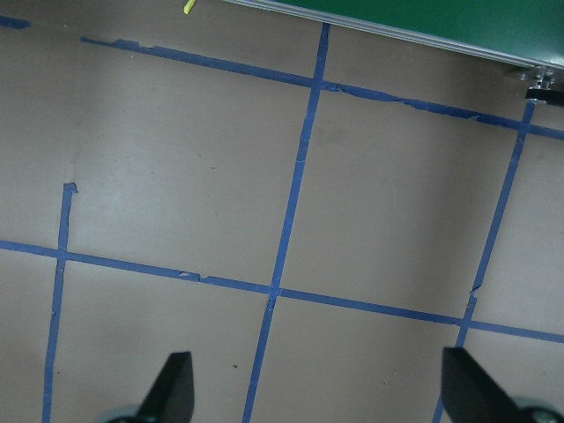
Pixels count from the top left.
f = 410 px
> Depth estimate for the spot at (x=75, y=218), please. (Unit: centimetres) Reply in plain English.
Around 45.8 cm.
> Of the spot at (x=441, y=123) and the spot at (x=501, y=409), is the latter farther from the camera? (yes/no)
no
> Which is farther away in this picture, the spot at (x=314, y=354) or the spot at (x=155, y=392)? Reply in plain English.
Farther: the spot at (x=314, y=354)
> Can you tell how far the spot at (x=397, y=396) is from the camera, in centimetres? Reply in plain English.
About 51.5 cm from the camera.
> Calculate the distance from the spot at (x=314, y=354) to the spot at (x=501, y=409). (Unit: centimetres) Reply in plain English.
Around 41.1 cm, point to point.
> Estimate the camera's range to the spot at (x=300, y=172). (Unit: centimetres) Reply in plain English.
Its depth is about 45.6 cm.
